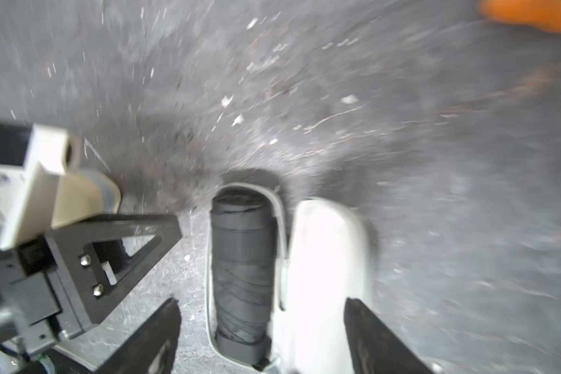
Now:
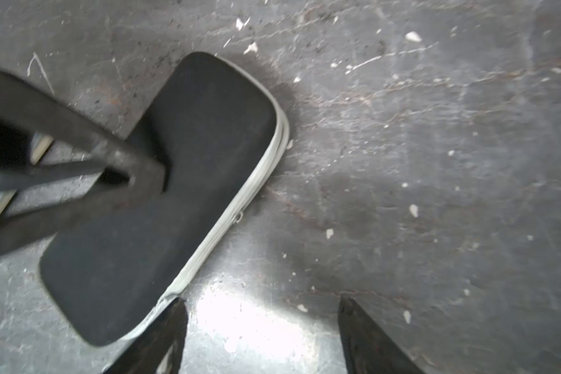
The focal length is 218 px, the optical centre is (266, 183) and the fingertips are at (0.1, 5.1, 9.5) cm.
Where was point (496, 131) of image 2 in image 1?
[409, 165]
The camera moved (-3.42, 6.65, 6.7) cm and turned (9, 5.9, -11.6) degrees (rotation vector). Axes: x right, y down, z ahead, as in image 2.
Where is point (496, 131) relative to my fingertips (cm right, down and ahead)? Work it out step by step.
Same point in image 1: (409, 165)
Lens distortion: small
Without the rotation = (409, 165) rotated by (-9, -5.9, 11.6) degrees = (377, 225)
Parallax in x = 377 - 496 = -119 px
Pixels from centre = 377 - 266 = 111 px
Depth = (focal length * move right - pixels from centre * move ahead) / parallax = (218 * (-3.42) - 111 * 6.7) / (-119) = (-745.56 - 743.7) / (-119) = -1489.26 / (-119) = 12.5 cm
Right of the camera: about 13.2 cm
Down from the camera: about -2.8 cm
From the fingertips = (right, down, depth) - fingertips = (13.2, -2.8, 12.5) - (0.1, 5.1, 9.5) = (13.1, -7.9, 3.0) cm
Is that point where the fingertips would close? no
